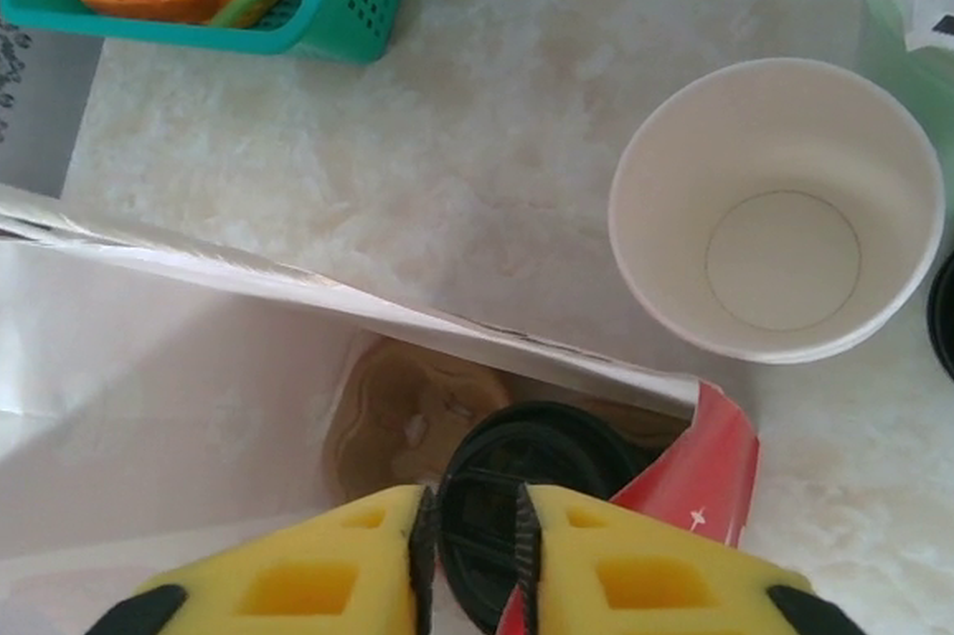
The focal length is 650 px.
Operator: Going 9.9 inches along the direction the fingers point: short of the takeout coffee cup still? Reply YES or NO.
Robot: NO
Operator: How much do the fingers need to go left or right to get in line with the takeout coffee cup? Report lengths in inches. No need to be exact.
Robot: right 5 inches
